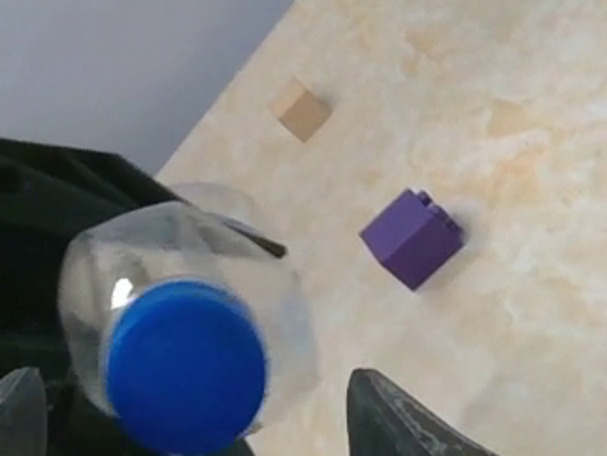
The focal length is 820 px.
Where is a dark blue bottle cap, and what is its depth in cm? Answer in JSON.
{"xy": [183, 366], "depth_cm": 14.4}
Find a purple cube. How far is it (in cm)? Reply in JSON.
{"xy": [411, 236], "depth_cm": 43.1}
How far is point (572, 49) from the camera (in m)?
0.457
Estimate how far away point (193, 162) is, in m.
0.723
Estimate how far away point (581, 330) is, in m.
0.367
